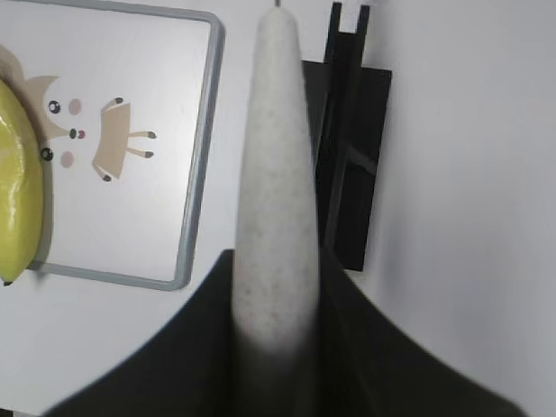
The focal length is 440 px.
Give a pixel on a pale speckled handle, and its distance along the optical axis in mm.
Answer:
[275,172], 95 mm

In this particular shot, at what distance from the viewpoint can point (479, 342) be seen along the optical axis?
0.334 metres

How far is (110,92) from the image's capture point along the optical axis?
0.347m

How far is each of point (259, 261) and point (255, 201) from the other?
0.043 ft

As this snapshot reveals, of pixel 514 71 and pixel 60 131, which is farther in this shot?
pixel 60 131

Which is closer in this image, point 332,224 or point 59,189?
point 332,224

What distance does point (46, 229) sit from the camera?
0.357 metres

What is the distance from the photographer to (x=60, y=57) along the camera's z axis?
34.9cm

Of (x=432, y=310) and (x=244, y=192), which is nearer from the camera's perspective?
(x=244, y=192)

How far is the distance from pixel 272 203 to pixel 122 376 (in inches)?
1.68

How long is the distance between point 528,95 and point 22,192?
0.376 m

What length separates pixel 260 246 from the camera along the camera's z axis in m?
0.091

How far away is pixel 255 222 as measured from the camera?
0.093 meters

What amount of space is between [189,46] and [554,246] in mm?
310

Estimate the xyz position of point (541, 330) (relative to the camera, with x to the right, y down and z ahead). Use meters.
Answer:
(0.193, 0.089, 0.328)

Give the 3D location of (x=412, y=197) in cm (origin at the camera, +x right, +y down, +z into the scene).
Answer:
(10.1, -0.8, 33.3)

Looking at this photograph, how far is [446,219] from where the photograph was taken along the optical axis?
1.087ft

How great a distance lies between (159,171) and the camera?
346 mm
